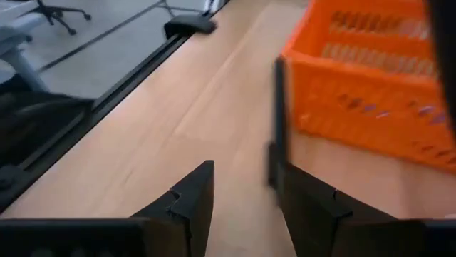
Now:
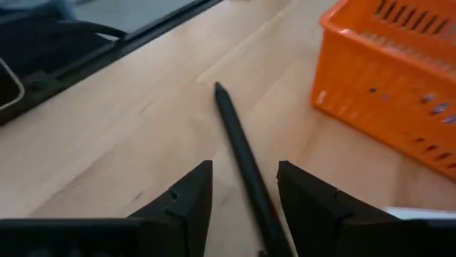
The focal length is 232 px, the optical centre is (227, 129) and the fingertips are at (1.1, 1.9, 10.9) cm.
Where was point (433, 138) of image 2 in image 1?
[426, 139]
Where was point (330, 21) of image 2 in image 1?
[293, 49]
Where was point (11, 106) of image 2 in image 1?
out of view
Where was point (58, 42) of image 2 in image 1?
[23, 130]
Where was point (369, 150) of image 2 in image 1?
[366, 163]
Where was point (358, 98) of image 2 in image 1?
[338, 115]
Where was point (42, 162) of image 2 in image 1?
out of view
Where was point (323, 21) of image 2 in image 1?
[287, 51]
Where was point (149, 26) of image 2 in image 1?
[119, 83]
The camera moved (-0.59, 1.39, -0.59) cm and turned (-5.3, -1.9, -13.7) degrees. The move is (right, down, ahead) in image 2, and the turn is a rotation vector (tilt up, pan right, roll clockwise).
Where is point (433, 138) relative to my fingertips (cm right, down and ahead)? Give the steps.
Same point in image 1: (426, 139)
Lens distortion: small
Without the rotation = (426, 139) rotated by (5.3, 1.9, 13.7) degrees = (432, 166)
Shift in y = 166 − 138 = 28 px
Pixels from centre = 166 − 129 = 37 px
Depth = (focal length × move down − pixels from centre × move ahead) ÷ shift = (232 × 1.39 − 37 × (-0.59)) ÷ 28 = (322.48 − (-21.83)) ÷ 28 = 344.31 ÷ 28 = 12.3 cm
Right of the camera ≈ 11.1 cm
Down from the camera ≈ 0.5 cm
From the fingertips = (right, down, depth) − fingertips = (11.1, 0.5, 12.3) − (1.1, 1.9, 10.9) = (10.0, -1.4, 1.4) cm
Between the fingers? no
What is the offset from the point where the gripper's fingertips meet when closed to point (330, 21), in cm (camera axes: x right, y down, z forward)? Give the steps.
Same point in image 1: (293, 49)
Lens distortion: small
Without the rotation = (293, 49) rotated by (5.3, 1.9, 13.7) degrees = (324, 43)
Shift in y = 43 − 21 = 22 px
Pixels from centre = 43 − 129 = -86 px
Depth = (focal length × move down − pixels from centre × move ahead) ÷ shift = (232 × 1.39 − (-86) × (-0.59)) ÷ 22 = (322.48 − 50.74) ÷ 22 = 271.74 ÷ 22 = 12.4 cm
Right of the camera = (x − centre x) × depth ÷ focal length = (330 − 227) × 12.4 ÷ 232 = 5.5 cm
Down from the camera = (y − centre y) × depth ÷ focal length = (21 − 129) × 12.4 ÷ 232 = -5.8 cm
From the fingertips = (right, down, depth) − fingertips = (5.5, -5.8, 12.4) − (1.1, 1.9, 10.9) = (4.4, -7.7, 1.5) cm
Between the fingers? no
